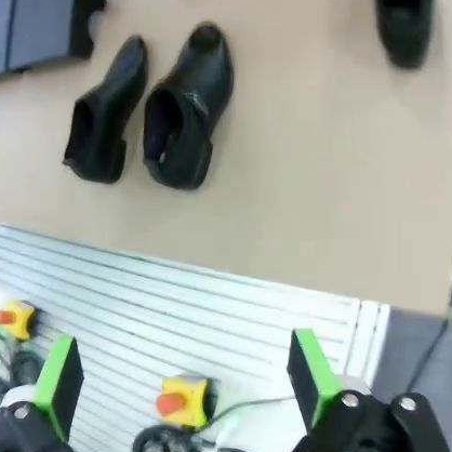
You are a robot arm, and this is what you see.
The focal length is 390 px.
How wide is the black shoe @ (184, 107), for grasping purposes?
Approx. 4.0 inches
Checking: how far is the black shoe @ (184, 107) from my camera right now?
Approx. 19.5 inches
